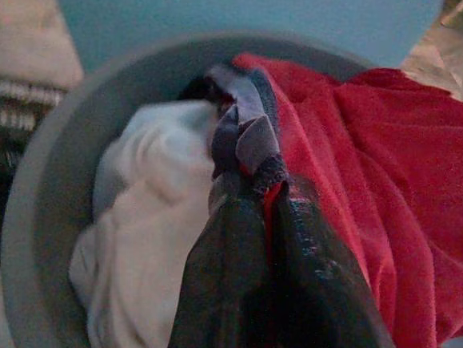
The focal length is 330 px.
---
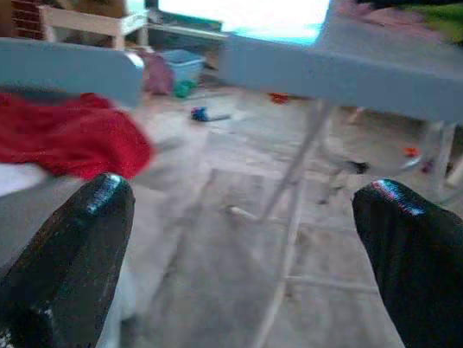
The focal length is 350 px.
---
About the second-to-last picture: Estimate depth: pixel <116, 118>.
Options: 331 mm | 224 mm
224 mm
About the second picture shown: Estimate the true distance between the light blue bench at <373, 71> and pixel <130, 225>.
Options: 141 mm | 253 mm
253 mm
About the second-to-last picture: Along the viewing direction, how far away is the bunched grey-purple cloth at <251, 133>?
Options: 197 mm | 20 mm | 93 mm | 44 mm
93 mm
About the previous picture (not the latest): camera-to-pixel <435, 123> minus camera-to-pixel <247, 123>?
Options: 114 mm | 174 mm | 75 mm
114 mm
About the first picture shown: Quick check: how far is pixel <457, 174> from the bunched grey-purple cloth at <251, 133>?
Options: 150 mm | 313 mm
150 mm
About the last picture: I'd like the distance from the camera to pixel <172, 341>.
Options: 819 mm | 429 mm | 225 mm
819 mm
